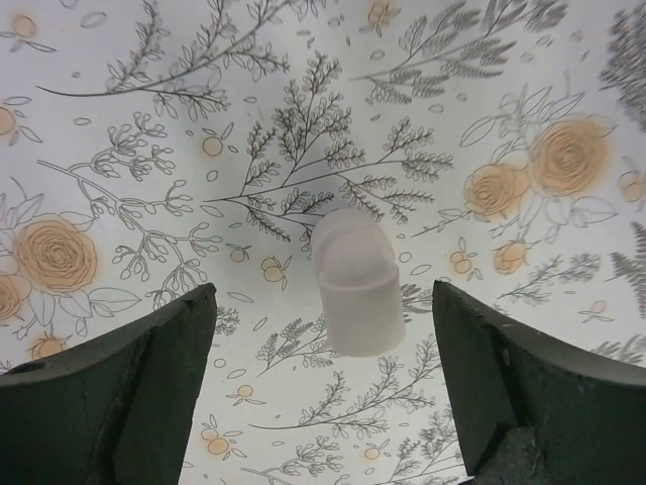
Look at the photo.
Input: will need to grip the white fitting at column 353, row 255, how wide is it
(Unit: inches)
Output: 1.2in
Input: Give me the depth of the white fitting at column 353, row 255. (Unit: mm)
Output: 156mm
